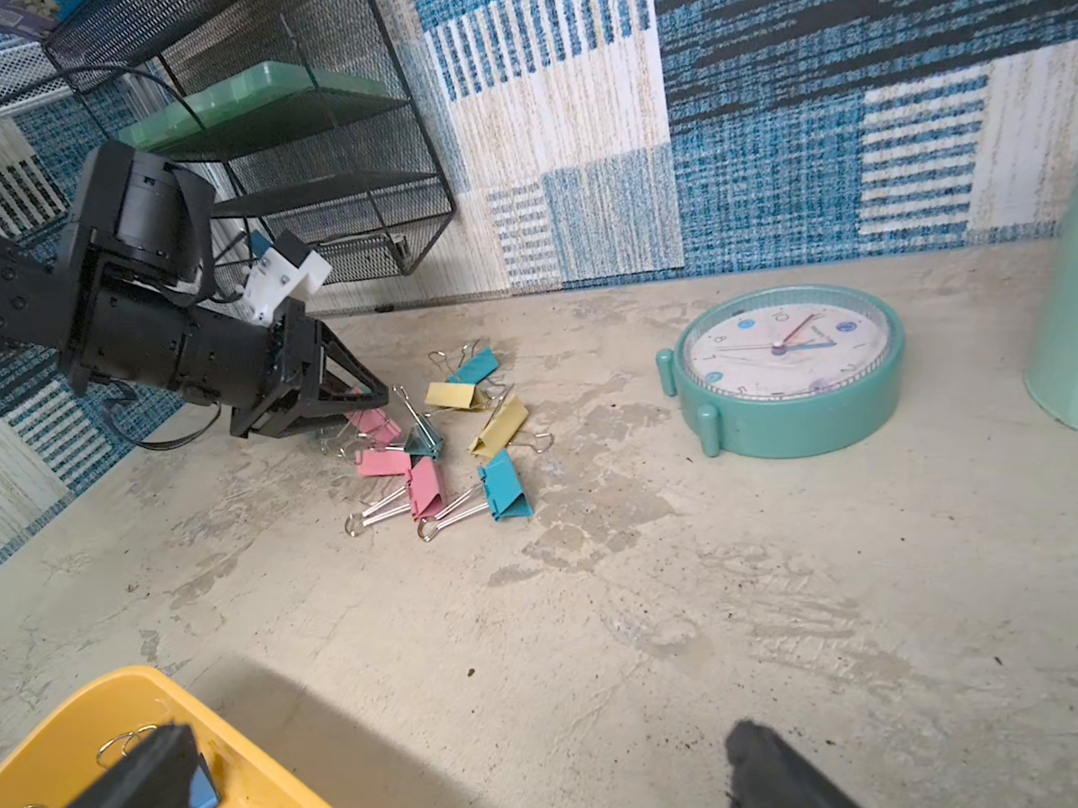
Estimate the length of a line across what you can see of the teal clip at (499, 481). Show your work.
Physical size ≈ 4.0 cm
Edges: (491, 460), (514, 516)
Apparent size = √((514 − 491)² + (516 − 460)²) = 61 px
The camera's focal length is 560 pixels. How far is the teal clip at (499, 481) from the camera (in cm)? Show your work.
Distance from the camera = focal length × physical size ÷ apparent size = 560 × 4.0 ÷ 61 = 36.7 cm
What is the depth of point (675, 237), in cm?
55.4
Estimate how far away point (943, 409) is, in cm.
32.1
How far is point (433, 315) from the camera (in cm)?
68.4
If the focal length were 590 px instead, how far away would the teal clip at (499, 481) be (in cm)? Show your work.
Distance from the camera = focal length × physical size ÷ apparent size = 590 × 4.0 ÷ 61 = 38.7 cm
